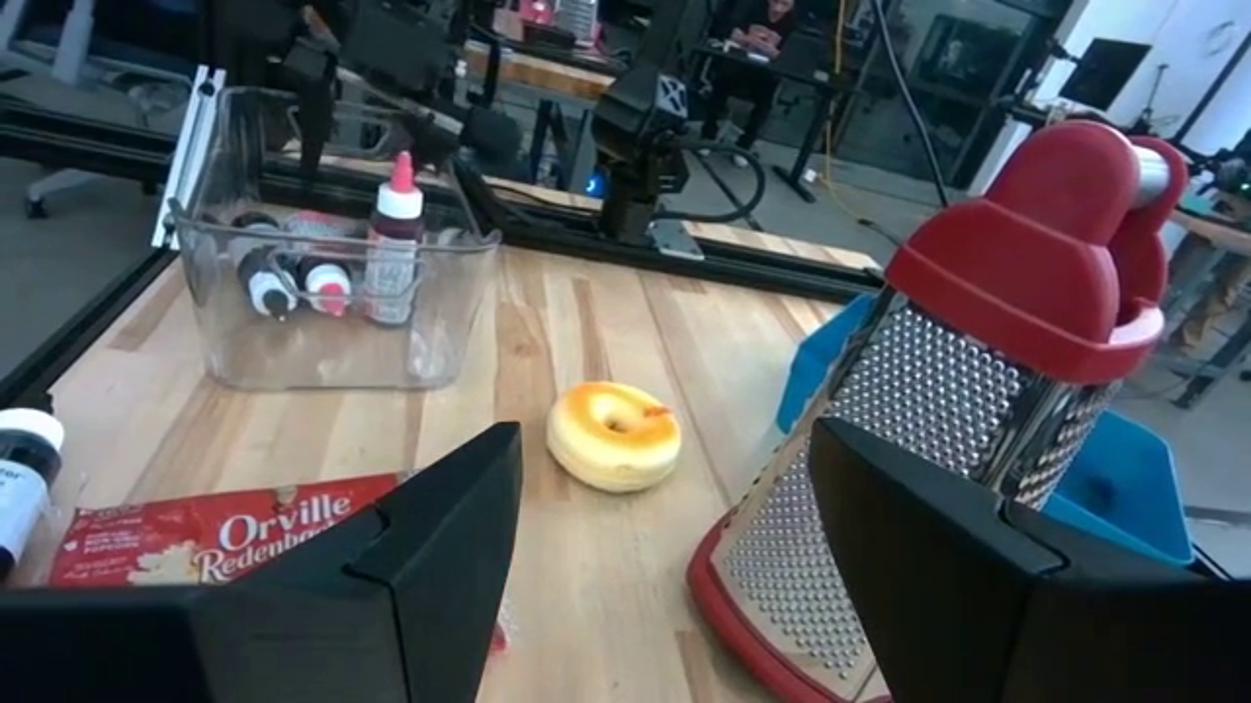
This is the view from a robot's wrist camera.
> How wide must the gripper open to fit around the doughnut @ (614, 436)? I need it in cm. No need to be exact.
The doughnut @ (614, 436): about 8 cm.
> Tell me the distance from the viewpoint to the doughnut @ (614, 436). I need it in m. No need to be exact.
0.38 m.
